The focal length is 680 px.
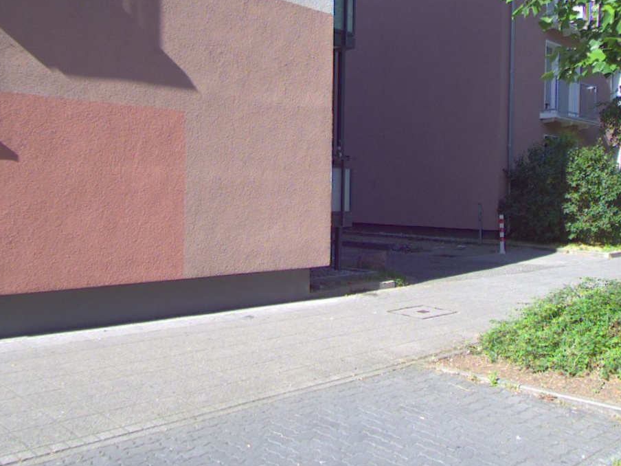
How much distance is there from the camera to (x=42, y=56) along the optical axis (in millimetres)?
6254

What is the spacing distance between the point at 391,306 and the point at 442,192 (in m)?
12.4

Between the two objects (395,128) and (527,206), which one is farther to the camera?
(395,128)

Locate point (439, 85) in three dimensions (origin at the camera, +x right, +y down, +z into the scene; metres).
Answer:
(3.86, -4.27, 20.54)

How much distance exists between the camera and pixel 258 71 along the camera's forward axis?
8153mm

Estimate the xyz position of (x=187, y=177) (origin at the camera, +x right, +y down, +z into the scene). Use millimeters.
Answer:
(-1371, -594, 7483)

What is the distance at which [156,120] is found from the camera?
7168 mm

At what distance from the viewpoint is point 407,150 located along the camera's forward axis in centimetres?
2145

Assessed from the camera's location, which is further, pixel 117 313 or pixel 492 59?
pixel 492 59

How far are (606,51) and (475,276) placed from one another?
5328 mm

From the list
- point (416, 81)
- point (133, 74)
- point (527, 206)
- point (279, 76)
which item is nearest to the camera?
point (133, 74)

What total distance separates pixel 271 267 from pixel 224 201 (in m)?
1.08

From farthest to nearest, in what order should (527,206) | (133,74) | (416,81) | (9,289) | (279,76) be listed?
(416,81) > (527,206) > (279,76) > (133,74) > (9,289)

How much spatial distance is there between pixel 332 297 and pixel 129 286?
3.02 metres

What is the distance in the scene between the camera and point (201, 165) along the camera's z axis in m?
7.63

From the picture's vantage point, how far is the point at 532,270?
523 inches

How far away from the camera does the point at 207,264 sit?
774 centimetres

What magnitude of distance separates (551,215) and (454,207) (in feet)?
10.4

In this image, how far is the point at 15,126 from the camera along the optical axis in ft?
20.0

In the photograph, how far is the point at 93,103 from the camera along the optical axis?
21.7 ft

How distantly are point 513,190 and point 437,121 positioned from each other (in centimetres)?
313

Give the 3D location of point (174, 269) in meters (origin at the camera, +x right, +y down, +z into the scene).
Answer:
(-1.49, 0.38, 7.42)

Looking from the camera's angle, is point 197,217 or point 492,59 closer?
point 197,217
